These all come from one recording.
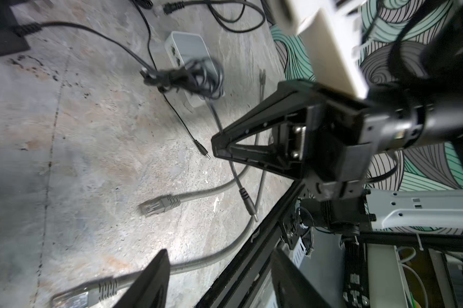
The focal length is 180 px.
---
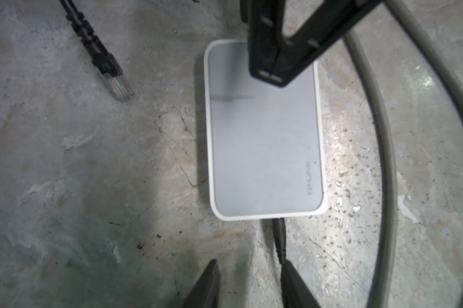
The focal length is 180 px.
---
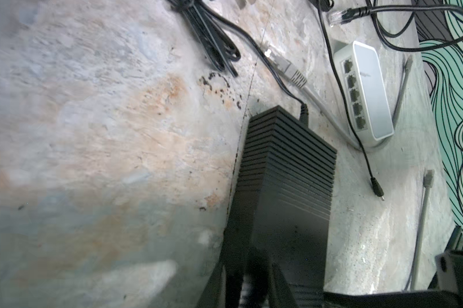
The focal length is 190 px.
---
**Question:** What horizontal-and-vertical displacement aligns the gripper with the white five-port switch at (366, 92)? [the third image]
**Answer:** 0.134 meters to the right and 0.057 meters up should do it.

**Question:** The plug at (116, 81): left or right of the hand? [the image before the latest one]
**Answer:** Hmm, left.

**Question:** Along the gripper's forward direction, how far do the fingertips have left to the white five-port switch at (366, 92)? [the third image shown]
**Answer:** Close to 0.154 meters.

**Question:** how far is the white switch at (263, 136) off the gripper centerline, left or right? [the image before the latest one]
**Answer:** Roughly 0.010 meters to the right for the white switch at (263, 136).

